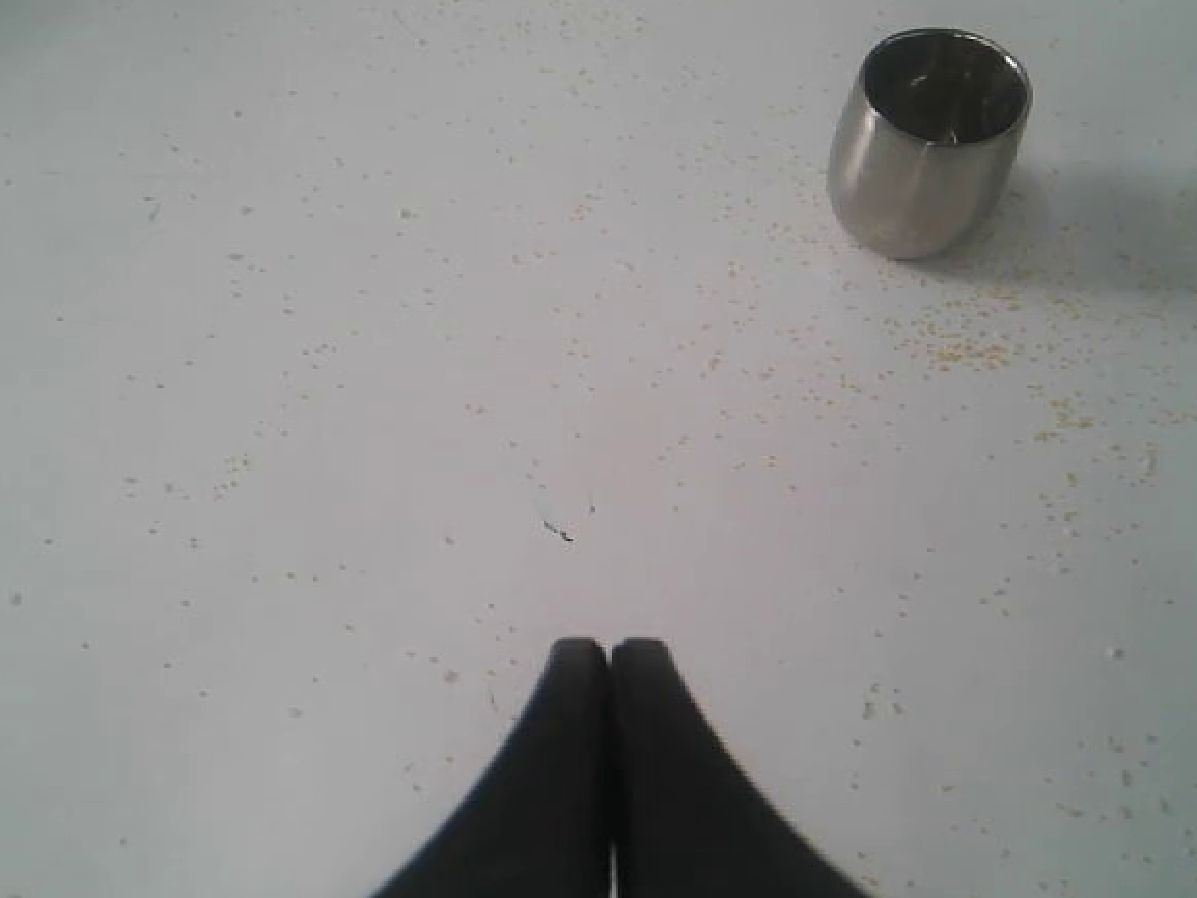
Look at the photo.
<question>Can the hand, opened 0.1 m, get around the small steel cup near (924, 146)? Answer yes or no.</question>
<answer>Yes.</answer>
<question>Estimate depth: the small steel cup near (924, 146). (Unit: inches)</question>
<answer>15.3</answer>
